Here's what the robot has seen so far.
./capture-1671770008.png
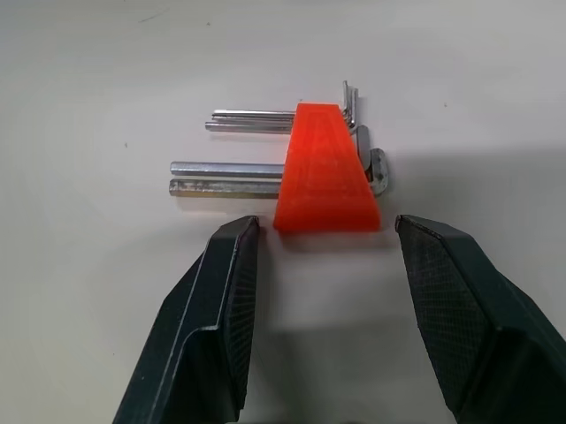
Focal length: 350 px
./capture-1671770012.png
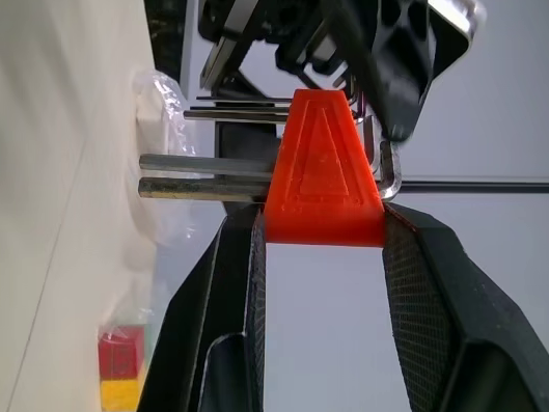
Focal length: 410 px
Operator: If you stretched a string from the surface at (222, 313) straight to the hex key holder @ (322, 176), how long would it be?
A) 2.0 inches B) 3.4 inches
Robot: A) 2.0 inches
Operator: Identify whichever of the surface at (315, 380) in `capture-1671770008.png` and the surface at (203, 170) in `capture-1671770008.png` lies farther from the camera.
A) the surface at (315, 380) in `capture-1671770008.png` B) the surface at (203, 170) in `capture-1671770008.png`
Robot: B) the surface at (203, 170) in `capture-1671770008.png`
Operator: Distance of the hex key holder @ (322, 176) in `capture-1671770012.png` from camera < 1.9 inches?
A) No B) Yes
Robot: A) No
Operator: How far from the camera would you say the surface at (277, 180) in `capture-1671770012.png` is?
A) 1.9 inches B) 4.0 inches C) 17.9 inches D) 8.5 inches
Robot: B) 4.0 inches
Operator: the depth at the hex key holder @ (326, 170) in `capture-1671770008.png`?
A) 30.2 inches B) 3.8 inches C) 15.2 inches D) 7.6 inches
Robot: B) 3.8 inches
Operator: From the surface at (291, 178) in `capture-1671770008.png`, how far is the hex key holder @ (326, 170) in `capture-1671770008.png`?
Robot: 0.4 inches.
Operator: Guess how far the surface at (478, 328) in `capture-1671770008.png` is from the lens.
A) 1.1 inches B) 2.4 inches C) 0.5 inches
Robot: B) 2.4 inches
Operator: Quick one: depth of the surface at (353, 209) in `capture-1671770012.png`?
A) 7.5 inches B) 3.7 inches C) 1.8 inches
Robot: B) 3.7 inches
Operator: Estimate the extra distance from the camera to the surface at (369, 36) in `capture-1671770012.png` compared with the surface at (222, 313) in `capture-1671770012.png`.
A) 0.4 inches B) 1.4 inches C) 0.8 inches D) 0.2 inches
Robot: B) 1.4 inches
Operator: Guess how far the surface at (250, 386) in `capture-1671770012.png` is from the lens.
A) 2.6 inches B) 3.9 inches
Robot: A) 2.6 inches
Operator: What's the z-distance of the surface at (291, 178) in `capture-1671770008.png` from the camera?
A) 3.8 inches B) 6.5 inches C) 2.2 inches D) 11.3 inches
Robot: A) 3.8 inches
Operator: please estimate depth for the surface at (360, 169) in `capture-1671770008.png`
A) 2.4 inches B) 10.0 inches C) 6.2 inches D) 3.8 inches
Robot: D) 3.8 inches
